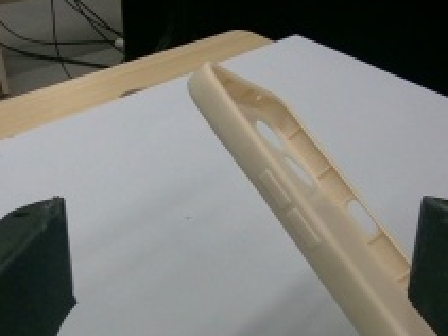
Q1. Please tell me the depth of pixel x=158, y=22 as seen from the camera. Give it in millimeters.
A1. roughly 1501 millimeters

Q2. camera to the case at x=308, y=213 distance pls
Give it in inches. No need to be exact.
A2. roughly 6 inches

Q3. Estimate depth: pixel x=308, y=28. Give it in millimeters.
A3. roughly 1189 millimeters

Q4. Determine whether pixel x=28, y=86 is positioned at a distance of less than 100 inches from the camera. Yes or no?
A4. yes

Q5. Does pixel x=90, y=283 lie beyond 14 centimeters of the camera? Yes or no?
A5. yes

